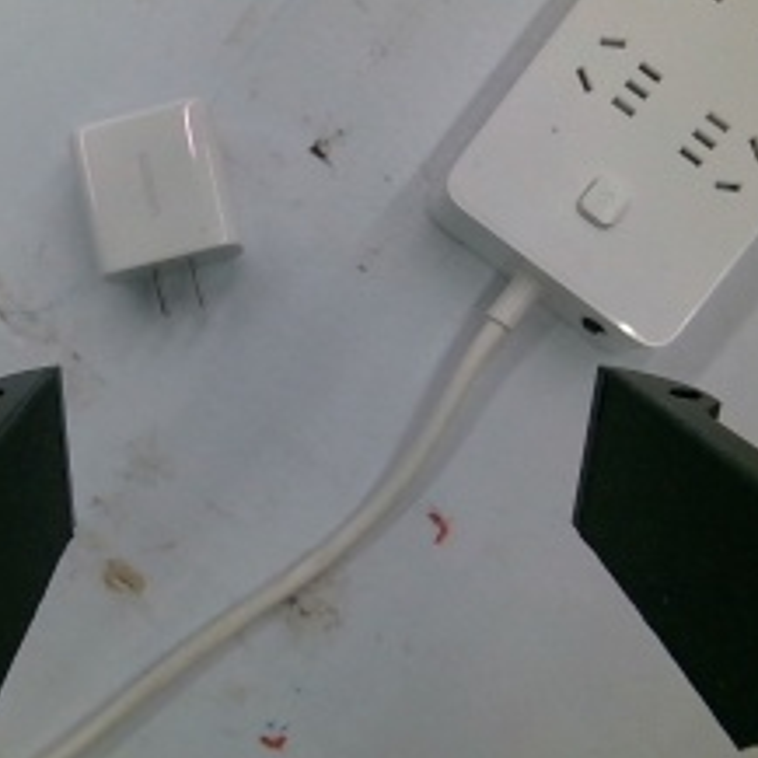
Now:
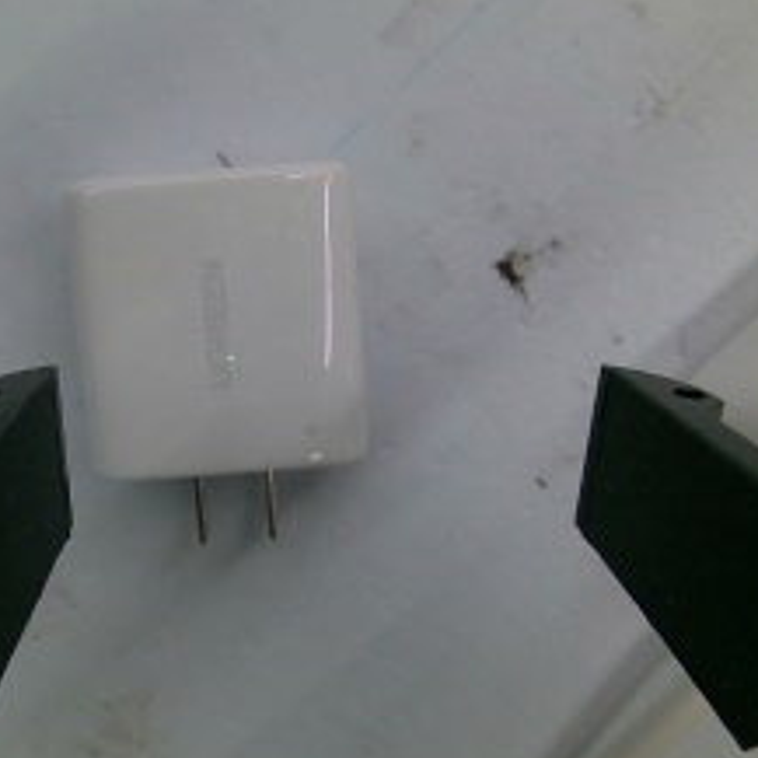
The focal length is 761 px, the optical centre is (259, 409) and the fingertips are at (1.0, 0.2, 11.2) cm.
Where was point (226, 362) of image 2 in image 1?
[156, 203]
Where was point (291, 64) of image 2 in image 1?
[180, 64]
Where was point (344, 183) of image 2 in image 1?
[202, 106]
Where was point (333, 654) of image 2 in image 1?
[259, 391]
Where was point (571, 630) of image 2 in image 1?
[400, 358]
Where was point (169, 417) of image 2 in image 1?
[133, 235]
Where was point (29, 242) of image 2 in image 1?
[57, 180]
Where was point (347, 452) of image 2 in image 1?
[224, 238]
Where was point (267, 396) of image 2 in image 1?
[179, 215]
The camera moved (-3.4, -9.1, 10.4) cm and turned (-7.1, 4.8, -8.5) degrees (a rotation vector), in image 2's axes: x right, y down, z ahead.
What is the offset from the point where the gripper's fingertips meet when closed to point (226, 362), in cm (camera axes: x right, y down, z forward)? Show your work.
Match in image 1: (156, 203)
Lens distortion: small
Corrected for the turn = (156, 203) rotated by (7.1, -4.8, 8.5) degrees = (125, 75)
Parallax in y = 75 - 362 = -287 px
Pixels from centre = 75 - 409 = -334 px
Depth = (focal length · move down - pixels from centre · move ahead) / parallax = (761 · (-9.1) - (-334) · 10.4) / (-287) = (-6925.1 - (-3473.6)) / (-287) = -3451.5 / (-287) = 12.0 cm
Right of the camera = (x - centre x) · depth / focal length = (226 - 259) · 12.0 / 761 = -0.5 cm
Down from the camera = (y - centre y) · depth / focal length = (362 - 409) · 12.0 / 761 = -0.7 cm
Offset = (right, down, depth) - fingertips = (-0.5, -0.7, 12.0) - (1.0, 0.2, 11.2) = (-1.5, -0.9, 0.8) cm
Between the fingers? maybe
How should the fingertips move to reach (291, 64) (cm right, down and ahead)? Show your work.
Match in image 1: (180, 64)
Lens distortion: small
Corrected for the turn = (180, 64) rotated by (7.1, -4.8, 8.5) degrees = (171, -75)
Parallax in y = -75 - 64 = -139 px
Pixels from centre = -75 - 409 = -484 px
Depth = (focal length · move down - pixels from centre · move ahead) / parallax = (761 · (-9.1) - (-484) · 10.4) / (-139) = (-6925.1 - (-5033.6)) / (-139) = -1891.5 / (-139) = 13.6 cm
Right of the camera = (x - centre x) · depth / focal length = (291 - 259) · 13.6 / 761 = 0.6 cm
Down from the camera = (y - centre y) · depth / focal length = (64 - 409) · 13.6 / 761 = -6.2 cm
Offset = (right, down, depth) - fingertips = (0.6, -6.2, 13.6) - (1.0, 0.2, 11.2) = (-0.4, -6.4, 2.4) cm
Between the fingers? no
